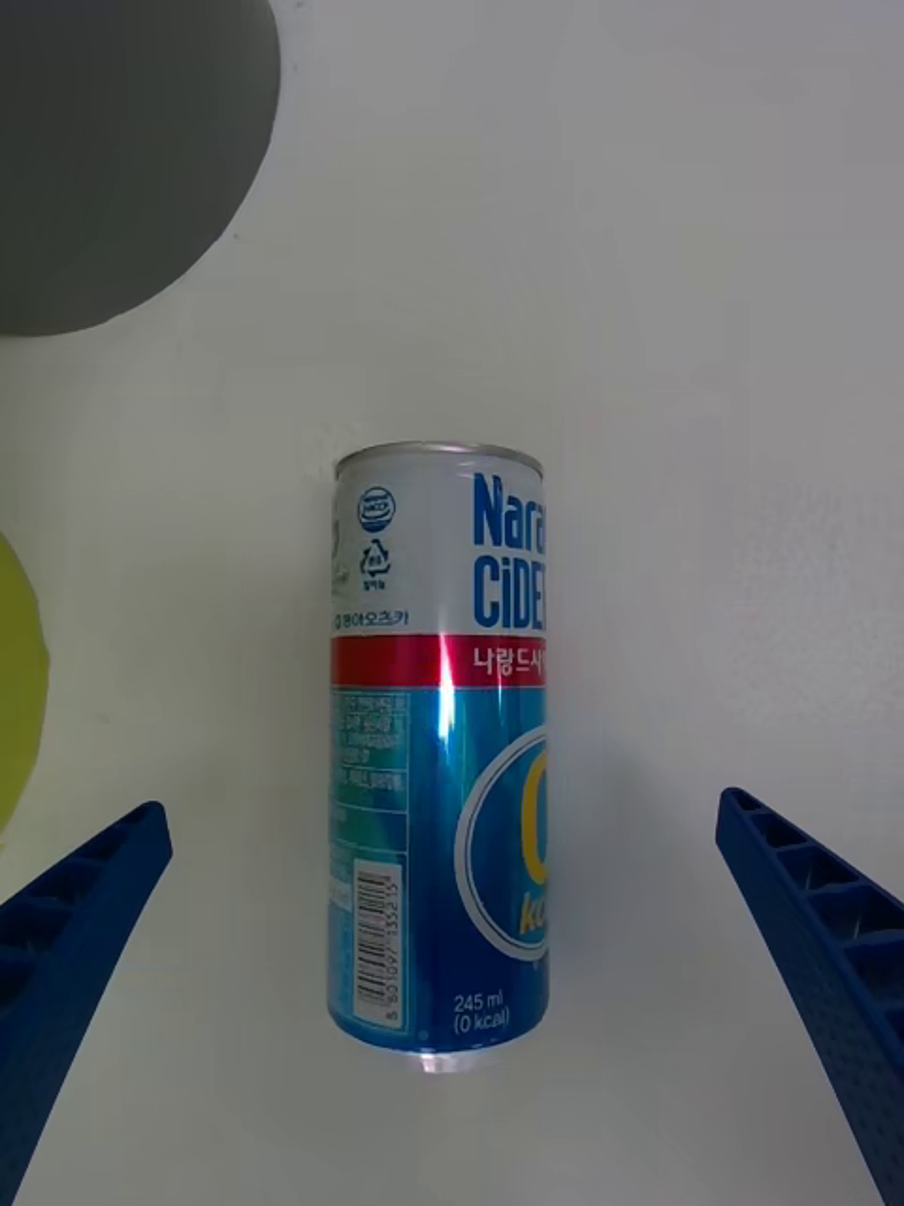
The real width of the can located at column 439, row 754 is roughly 5 cm.
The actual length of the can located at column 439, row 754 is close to 13 cm.
